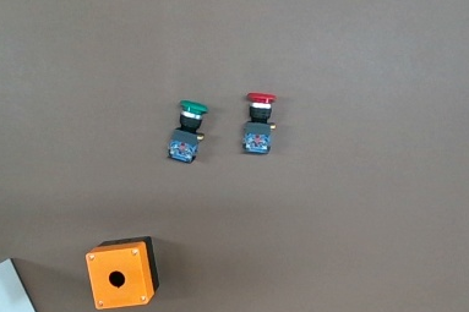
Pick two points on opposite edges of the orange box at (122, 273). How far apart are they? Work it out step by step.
Physical size ≈ 9.0 cm
Edge pixels: (117, 239), (127, 306)
Size in pixels = √((127 − 117)² + (306 − 239)²) = 68 px
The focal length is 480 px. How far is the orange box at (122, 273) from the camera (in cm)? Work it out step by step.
Distance from the camera = focal length × physical size / size in pixels = 480 × 9.0 / 68 = 63.5 cm
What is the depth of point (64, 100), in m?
0.651
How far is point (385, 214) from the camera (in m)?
0.661
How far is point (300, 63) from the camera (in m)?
0.633
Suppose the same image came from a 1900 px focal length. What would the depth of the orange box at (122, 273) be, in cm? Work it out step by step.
Distance from the camera = focal length × physical size / size in pixels = 1900 × 9.0 / 68 = 251.5 cm
